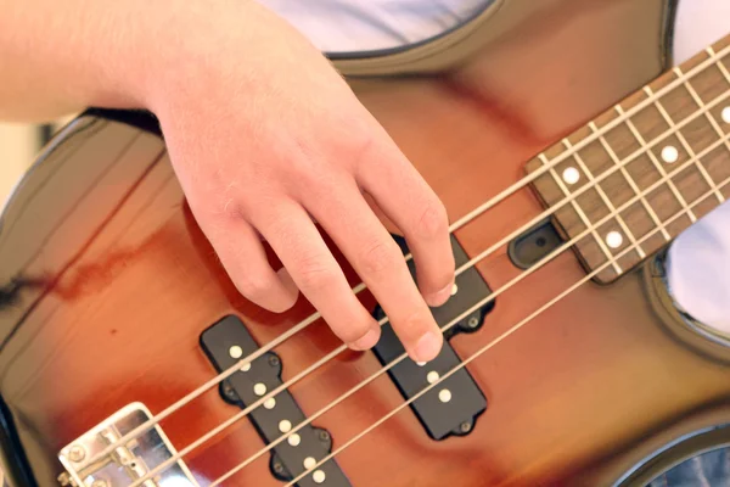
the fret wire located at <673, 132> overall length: 61 millimetres
